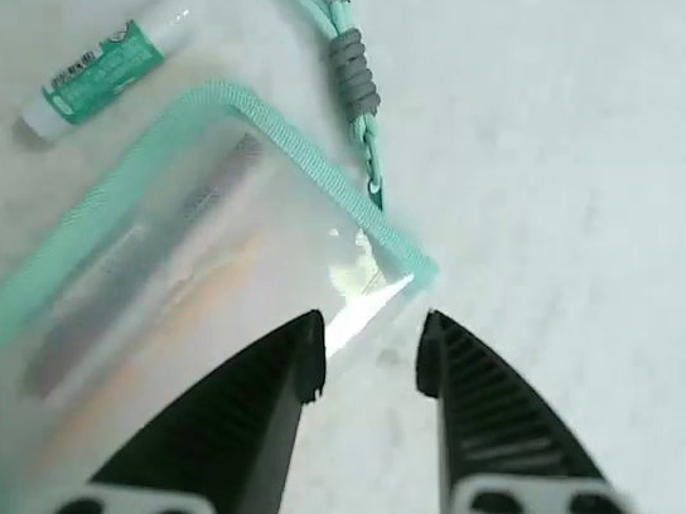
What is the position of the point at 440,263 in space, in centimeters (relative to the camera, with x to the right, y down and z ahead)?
(4.8, 0.3, 27.7)

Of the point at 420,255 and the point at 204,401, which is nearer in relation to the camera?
the point at 204,401

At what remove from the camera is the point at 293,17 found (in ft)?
0.890

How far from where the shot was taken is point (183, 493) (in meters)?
0.082

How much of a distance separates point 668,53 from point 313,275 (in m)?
0.208

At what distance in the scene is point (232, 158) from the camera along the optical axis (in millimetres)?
268

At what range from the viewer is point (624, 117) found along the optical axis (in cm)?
27.8

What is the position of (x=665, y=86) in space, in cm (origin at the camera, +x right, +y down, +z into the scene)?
(16.0, -8.5, 27.8)

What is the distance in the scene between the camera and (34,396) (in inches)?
10.47

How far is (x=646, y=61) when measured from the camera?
0.910 feet

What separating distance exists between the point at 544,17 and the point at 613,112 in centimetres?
5.8

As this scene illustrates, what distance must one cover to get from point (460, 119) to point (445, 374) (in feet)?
0.625

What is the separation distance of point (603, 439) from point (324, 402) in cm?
14.1

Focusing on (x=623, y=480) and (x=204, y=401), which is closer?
(x=204, y=401)

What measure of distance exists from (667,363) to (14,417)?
31.4 cm

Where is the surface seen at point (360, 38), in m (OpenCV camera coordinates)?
(0.008, -0.096, 0.248)

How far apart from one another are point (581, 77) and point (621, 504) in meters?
0.248

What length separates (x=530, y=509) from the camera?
7.6cm

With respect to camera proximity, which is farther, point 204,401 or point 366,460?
point 366,460

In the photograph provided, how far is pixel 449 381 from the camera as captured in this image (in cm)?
11.1

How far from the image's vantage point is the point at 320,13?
0.259 meters
